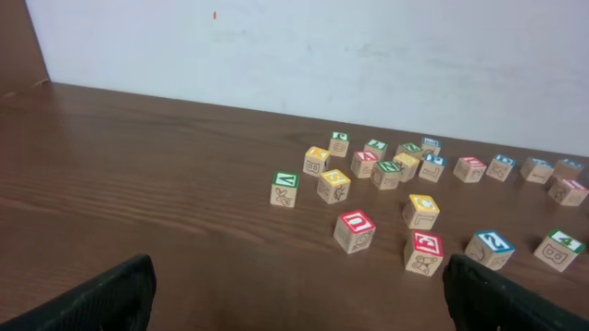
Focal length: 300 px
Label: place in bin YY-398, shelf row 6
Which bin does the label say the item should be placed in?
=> The item should be placed in bin YY-398.
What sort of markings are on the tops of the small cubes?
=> Colored letters or symbols
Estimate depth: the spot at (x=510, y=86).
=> It's 55.6 cm away.
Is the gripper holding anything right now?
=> No, the gripper isn't holding or touching anything.
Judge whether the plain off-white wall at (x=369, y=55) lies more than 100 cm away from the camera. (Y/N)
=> N
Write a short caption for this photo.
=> Wooden alphabet blocks are scattered over the right side of a dark brown table.
